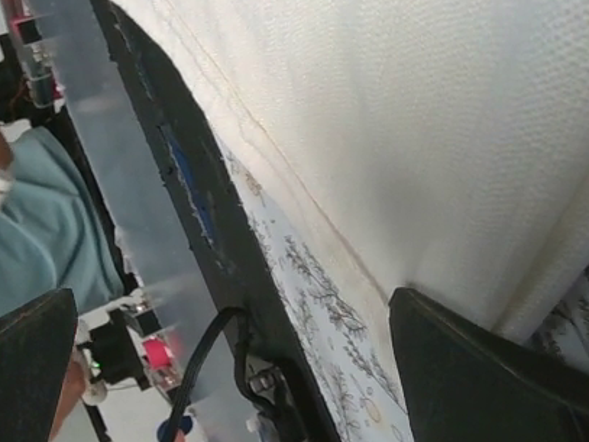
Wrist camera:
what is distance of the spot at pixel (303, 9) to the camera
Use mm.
140mm

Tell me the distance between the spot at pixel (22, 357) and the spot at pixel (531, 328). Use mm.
101mm

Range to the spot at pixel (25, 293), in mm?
965mm

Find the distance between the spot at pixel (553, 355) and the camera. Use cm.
11.6cm

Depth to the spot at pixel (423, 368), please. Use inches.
5.0in

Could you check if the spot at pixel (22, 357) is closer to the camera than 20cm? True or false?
True

